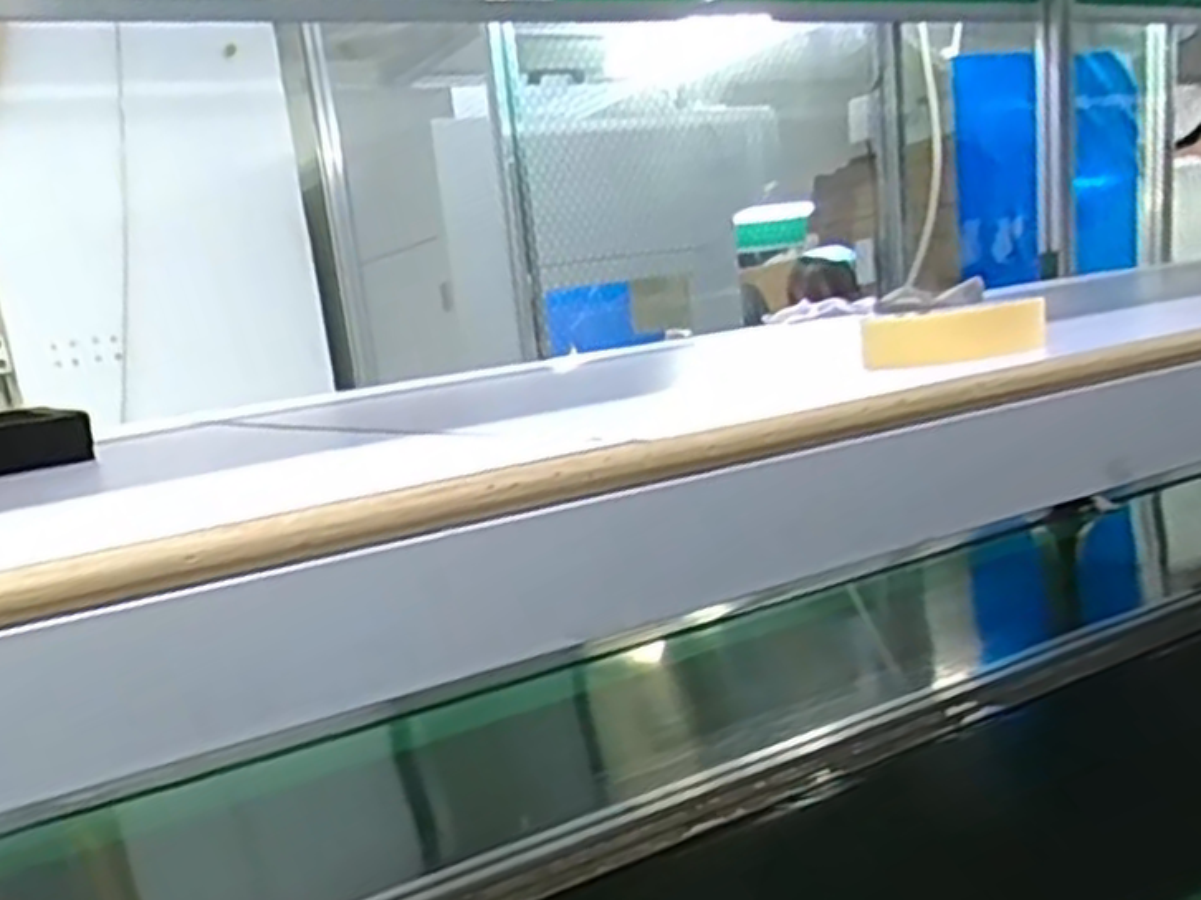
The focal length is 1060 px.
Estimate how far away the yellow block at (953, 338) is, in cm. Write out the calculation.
Edges: (861, 348), (1046, 324)
Real size ≈ 9.6 cm
Apparent size = √((1046 - 861)² + (348 - 324)²) = 187 px
Depth = focal length · real size / apparent size = 1060 · 9.6 / 187 = 54.4 cm
